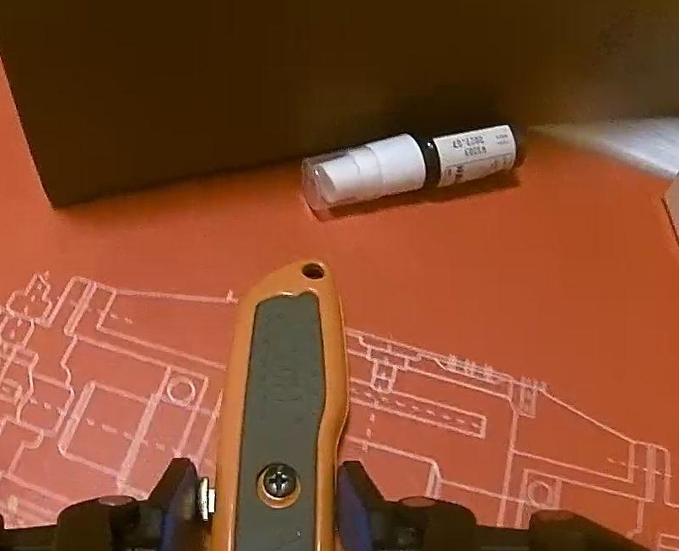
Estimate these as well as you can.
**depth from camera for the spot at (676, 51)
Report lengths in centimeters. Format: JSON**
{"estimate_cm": 25.3}

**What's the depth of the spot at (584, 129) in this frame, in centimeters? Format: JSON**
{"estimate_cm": 27.9}

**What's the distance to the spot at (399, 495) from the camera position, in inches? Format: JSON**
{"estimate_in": 6.8}

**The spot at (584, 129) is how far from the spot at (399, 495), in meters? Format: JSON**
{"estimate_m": 0.198}

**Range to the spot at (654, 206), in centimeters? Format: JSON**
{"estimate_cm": 26.3}

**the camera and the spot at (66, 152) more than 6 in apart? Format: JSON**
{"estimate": true}

